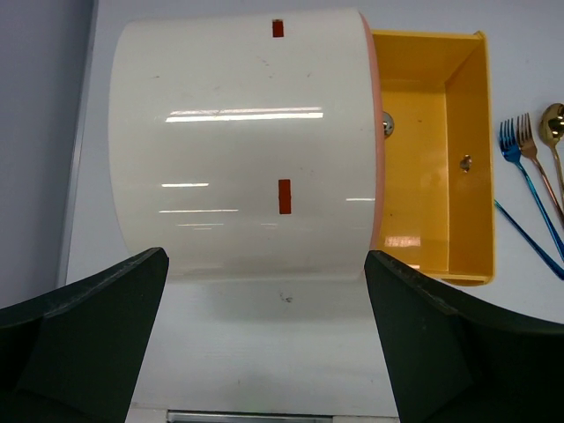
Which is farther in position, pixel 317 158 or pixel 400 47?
pixel 400 47

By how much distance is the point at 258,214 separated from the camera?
219 millimetres

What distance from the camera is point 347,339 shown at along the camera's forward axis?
429mm

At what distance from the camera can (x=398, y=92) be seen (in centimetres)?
37.2

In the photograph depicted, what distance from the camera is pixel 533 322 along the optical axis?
72 mm

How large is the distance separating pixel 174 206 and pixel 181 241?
0.077 feet

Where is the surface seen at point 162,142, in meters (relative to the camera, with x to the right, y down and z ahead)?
(-0.069, -0.045, 0.206)

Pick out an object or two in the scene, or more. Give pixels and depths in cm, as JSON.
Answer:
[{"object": "cream drum cabinet", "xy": [237, 140], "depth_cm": 20.7}]

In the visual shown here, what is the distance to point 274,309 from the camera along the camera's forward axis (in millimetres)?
434

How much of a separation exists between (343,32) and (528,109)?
15.94 inches

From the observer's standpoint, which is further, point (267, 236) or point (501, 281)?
point (501, 281)

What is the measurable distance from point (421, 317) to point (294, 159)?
0.441ft

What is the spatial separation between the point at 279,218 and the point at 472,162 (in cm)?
20.3

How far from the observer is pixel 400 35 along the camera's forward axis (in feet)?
0.991

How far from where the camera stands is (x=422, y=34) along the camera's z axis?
0.302 metres

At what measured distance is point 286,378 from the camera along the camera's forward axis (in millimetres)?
422

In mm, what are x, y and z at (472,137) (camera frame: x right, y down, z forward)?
(178, -72, 312)

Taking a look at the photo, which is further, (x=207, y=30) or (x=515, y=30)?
(x=515, y=30)
